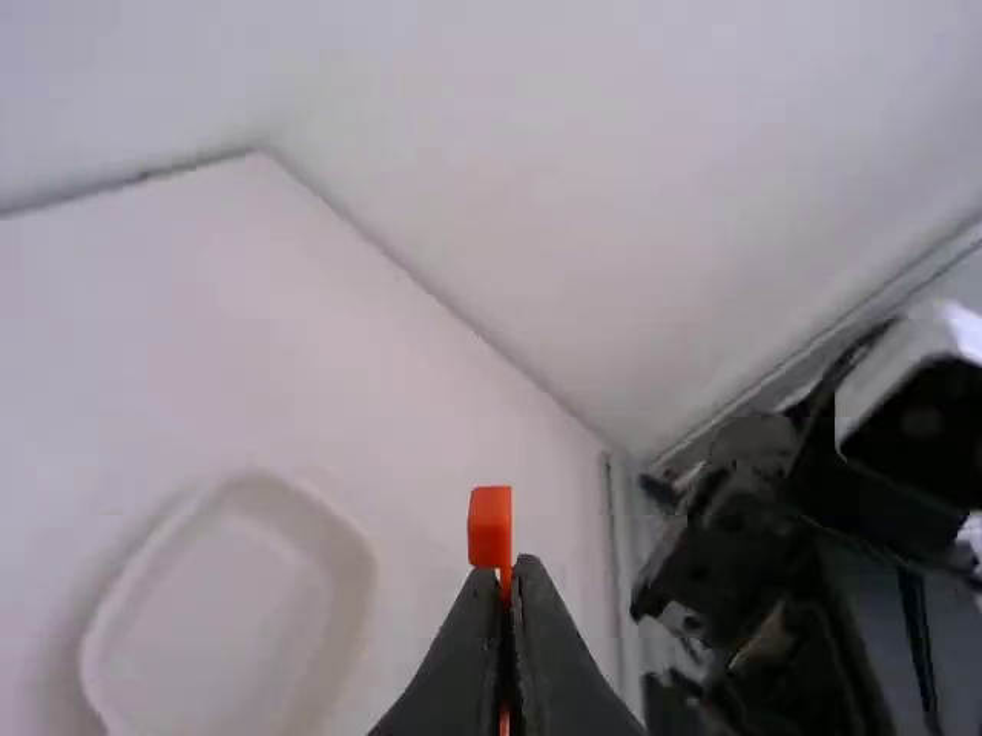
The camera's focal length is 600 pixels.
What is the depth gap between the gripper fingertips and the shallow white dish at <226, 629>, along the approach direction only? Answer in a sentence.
The shallow white dish at <226, 629> is 190 millimetres ahead.
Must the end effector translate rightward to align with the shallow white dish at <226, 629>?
No.
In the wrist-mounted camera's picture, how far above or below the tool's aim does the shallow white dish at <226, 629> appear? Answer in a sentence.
Moving 231 millimetres down aligns it.
